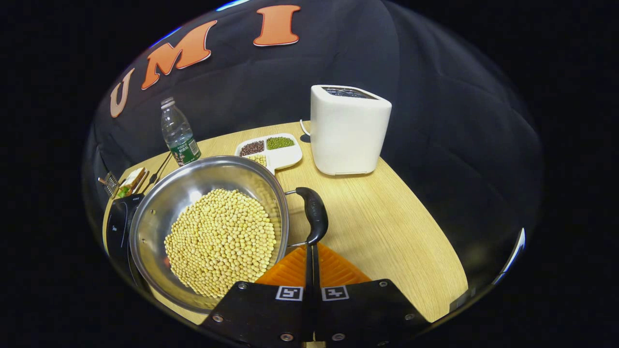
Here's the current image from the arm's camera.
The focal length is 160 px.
Query: Which is the more distant of the point at x=424, y=249 and the point at x=345, y=79?
Result: the point at x=345, y=79
Query: The pale wood-grain table at pixel x=387, y=227 further away than the point at x=315, y=78?
Result: nope
Query: quick q: the point at x=208, y=119 farther from cam than the point at x=394, y=203?
Result: yep
Query: What's the range from the camera to the point at x=217, y=253? No need to be exact. Write numbers in words.
Result: sixteen centimetres
Query: Depth of the point at x=356, y=81 from the viewer? No need to be exact. Write numbers in words.
Result: fifty-one centimetres
